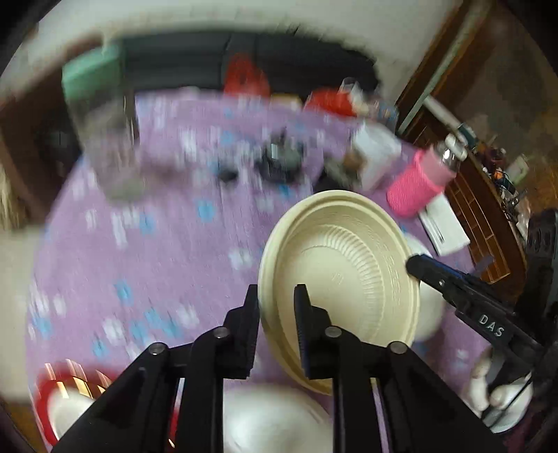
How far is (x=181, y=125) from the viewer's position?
13.53 inches

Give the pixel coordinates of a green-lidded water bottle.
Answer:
[101,129]

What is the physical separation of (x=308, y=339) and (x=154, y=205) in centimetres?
27.3

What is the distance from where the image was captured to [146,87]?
827 mm

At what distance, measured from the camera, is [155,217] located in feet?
0.829

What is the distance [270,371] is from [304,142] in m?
0.392

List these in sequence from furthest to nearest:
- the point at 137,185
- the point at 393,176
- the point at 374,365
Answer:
the point at 393,176, the point at 137,185, the point at 374,365

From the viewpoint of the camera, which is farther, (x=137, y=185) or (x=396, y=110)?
(x=396, y=110)

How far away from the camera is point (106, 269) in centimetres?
20.0

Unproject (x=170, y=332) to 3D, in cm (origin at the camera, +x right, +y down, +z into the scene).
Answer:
(-11.8, 10.7, 19.5)

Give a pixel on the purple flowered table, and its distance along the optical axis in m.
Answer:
[146,244], 0.233 m

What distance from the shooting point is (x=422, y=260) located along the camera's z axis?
0.151 metres

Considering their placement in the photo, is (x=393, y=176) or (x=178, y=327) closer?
(x=178, y=327)

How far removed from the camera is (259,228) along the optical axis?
0.931 ft

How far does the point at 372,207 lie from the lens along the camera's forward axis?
6.51 inches

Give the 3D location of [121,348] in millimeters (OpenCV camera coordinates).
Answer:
(-175, 127, 165)

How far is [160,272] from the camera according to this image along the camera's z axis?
223 mm

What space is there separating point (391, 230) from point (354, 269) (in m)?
0.050

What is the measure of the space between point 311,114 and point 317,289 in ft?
1.490
